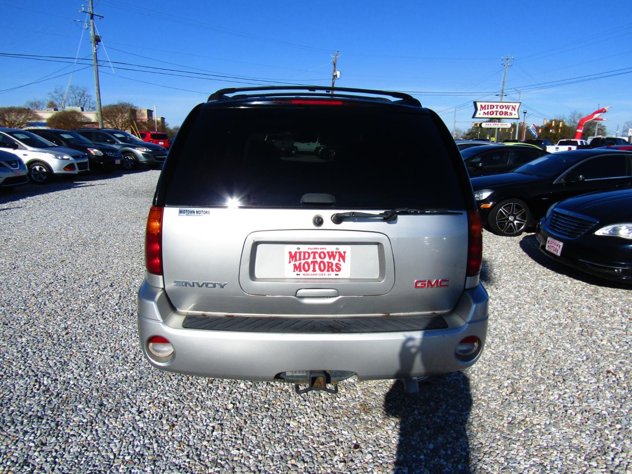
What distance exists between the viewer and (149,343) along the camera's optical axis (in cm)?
212

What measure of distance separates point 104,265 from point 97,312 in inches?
61.8

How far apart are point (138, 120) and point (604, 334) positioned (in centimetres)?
6310

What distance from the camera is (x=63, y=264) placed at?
17.4ft

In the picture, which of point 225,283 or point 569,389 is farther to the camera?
point 569,389

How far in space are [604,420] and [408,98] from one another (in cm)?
232

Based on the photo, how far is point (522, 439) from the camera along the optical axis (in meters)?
2.31

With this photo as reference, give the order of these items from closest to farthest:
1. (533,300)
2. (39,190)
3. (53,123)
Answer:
1. (533,300)
2. (39,190)
3. (53,123)

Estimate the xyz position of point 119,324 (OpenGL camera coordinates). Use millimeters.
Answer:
(-1754, -786, -3656)

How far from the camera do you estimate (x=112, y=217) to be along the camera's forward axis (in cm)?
832

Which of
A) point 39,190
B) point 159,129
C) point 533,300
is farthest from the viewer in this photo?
point 159,129

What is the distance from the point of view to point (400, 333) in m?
2.03

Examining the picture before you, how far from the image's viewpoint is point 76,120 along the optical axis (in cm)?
4934

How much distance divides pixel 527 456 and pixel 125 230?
22.4 ft

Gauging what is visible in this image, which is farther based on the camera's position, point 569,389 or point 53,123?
point 53,123

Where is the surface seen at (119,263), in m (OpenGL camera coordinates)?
(-2.60, -0.35, -5.41)

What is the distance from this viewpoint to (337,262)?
2.07 m

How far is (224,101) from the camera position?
236 cm

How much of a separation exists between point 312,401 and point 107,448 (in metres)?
1.19

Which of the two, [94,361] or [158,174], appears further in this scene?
[158,174]

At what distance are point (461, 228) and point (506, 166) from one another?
9446mm

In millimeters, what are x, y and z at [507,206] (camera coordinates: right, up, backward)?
(3325, 529, -7105)

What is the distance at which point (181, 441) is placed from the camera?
2.28 metres
